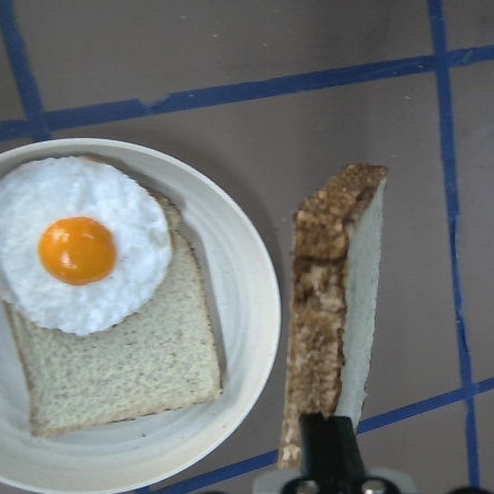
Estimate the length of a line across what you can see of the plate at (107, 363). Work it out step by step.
Physical span: about 19.8 cm
Edge pixels: (107, 140), (107, 493)
Span in the image = 493 - 140 = 353 px
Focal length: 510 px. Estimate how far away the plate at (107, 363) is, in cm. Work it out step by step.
Distance from the camera = focal length * physical span / span in the image = 510 * 19.8 / 353 = 28.6 cm
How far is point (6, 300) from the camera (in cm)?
25.6
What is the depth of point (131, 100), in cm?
27.6
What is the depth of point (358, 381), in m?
0.18
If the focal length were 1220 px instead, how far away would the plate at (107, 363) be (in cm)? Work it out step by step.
Distance from the camera = focal length * physical span / span in the image = 1220 * 19.8 / 353 = 68.4 cm
